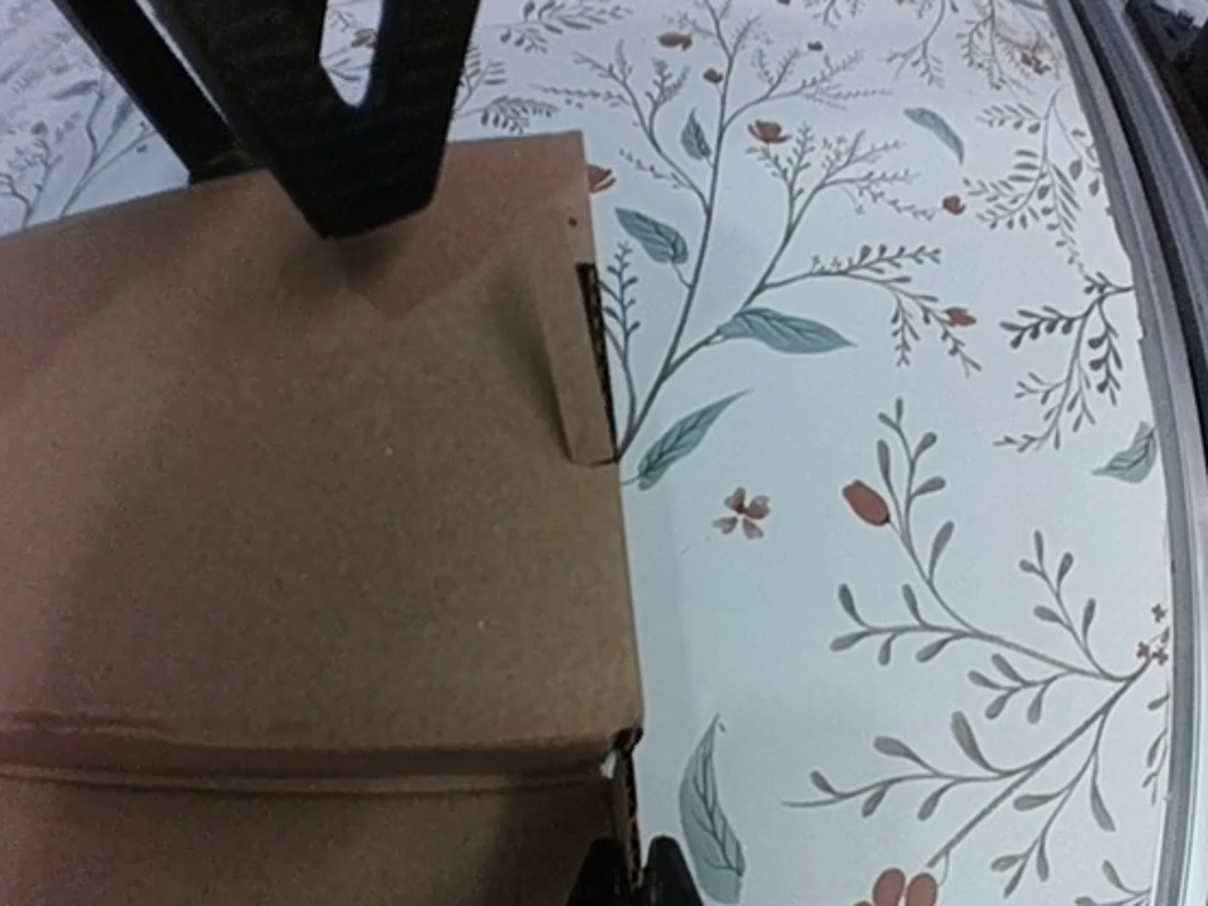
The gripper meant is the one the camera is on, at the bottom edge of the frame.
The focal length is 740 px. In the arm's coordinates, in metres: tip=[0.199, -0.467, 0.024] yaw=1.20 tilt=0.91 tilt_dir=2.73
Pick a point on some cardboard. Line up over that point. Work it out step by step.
Cardboard: pixel (294, 670)
Where the gripper would land: (634, 873)
Error right in the image ≈ -0.039 m
Error up in the image ≈ 0.020 m
Image right, in the arm's axes = (cos(yaw), sin(yaw)) = (cos(1.20), sin(1.20)) = (0.362, 0.932)
Image up, in the arm's axes = (-sin(yaw), cos(yaw)) = (-0.932, 0.362)
Move = error right × image right + error up × image up = -0.039 × (0.362, 0.932) + 0.020 × (-0.932, 0.362) = (-0.033, -0.029) m
Target = tip + move = (0.199, -0.467) + (-0.033, -0.029) = (0.166, -0.496) m
Distance to move = √((-0.033)² + (-0.029)²) = 0.044 m
Lined up to begin with (within 0.02 m)? 0.044 ≥ 0.02, so no
